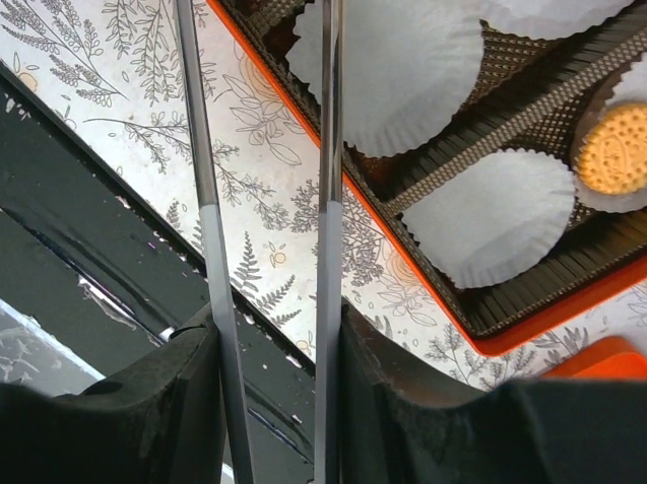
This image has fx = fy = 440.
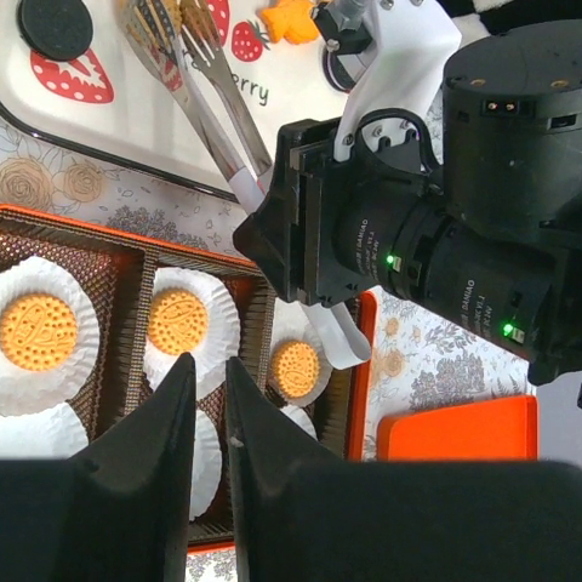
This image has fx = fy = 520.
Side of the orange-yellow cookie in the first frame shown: right.
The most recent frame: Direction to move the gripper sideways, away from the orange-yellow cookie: right.
